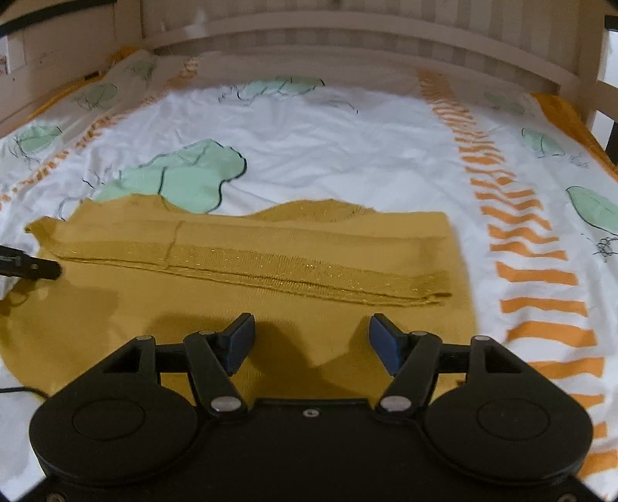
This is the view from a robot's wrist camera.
1. Depth-wise, the leaf-print bedsheet at <328, 147> or point <560, 232>: which comes first?
Point <560, 232>.
2. For point <191, 155> and point <82, 250>, whose distance to the camera is larger?
Point <191, 155>.
3. How far into the scene is point <79, 161>, counting from the camera, in millimetres?
392 millimetres.
